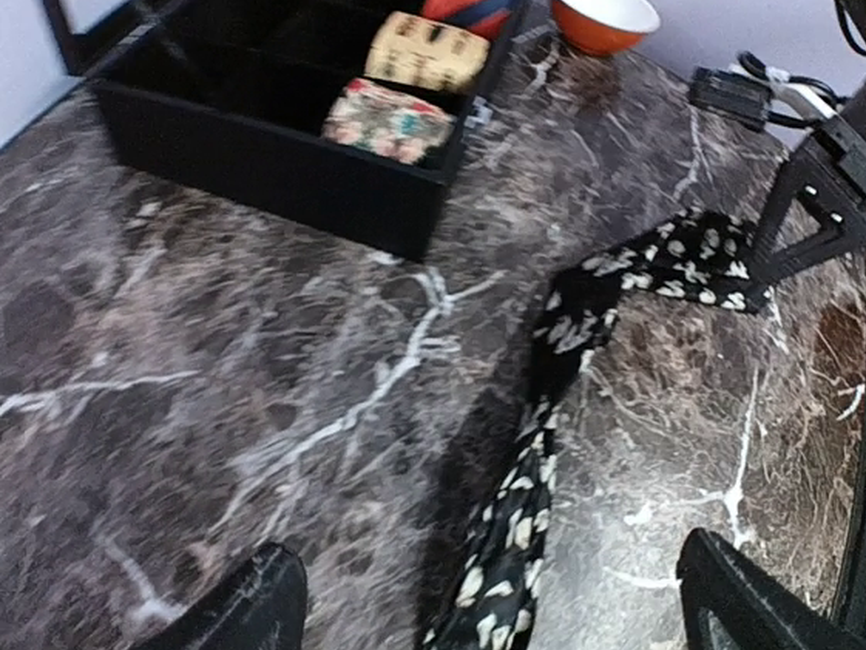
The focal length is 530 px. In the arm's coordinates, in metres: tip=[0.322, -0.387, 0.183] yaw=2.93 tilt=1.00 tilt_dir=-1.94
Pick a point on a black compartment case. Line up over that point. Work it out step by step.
Black compartment case: at (275, 10)
Spot straight below the gripper: (413, 583)
Error right in the picture ≈ -0.146 m
Error up in the picture ≈ 0.392 m
Picture right, in the arm's axes = (cos(yaw), sin(yaw)) = (cos(2.93), sin(2.93)) = (-0.978, 0.210)
Picture up, in the arm's axes = (-sin(yaw), cos(yaw)) = (-0.210, -0.978)
Move = error right × picture right + error up × picture up = -0.146 × (-0.978, 0.210) + 0.392 × (-0.210, -0.978) = (0.060, -0.414) m
New position = tip + move = (0.322, -0.387) + (0.060, -0.414) = (0.382, -0.801) m
Length of the move = √(0.060² + (-0.414)²) = 0.418 m
Lined up already (within 0.02 m)? 0.418 ≥ 0.02, so no
